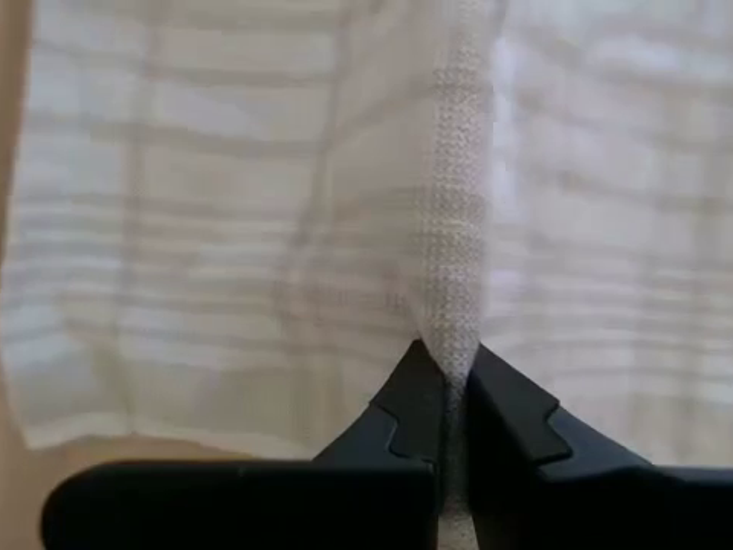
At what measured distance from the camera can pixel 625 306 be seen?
0.185 m

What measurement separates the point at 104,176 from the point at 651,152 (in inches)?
7.61

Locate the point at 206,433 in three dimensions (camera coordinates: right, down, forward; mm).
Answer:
(-57, 56, 177)

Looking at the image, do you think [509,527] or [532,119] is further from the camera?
[532,119]

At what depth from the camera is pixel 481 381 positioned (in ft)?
0.268

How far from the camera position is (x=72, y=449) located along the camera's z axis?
176 millimetres

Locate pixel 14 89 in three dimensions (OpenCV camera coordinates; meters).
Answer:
(-0.113, -0.060, 0.163)

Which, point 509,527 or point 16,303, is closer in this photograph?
point 509,527

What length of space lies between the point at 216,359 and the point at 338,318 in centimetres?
4.8

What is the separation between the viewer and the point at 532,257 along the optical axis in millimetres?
176

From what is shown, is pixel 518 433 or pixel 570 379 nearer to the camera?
pixel 518 433

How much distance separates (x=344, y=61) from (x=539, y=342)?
0.122m

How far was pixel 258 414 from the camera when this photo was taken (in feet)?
0.579

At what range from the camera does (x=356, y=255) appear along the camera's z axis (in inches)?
6.23

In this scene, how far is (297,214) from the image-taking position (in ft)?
0.560

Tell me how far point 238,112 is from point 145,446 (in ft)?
0.398

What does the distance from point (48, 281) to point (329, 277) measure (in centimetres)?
9.5

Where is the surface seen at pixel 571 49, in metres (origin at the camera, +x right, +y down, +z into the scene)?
(0.073, -0.080, 0.171)

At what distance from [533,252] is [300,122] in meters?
0.094

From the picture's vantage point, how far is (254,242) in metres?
0.173

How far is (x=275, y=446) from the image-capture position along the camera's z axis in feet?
0.576
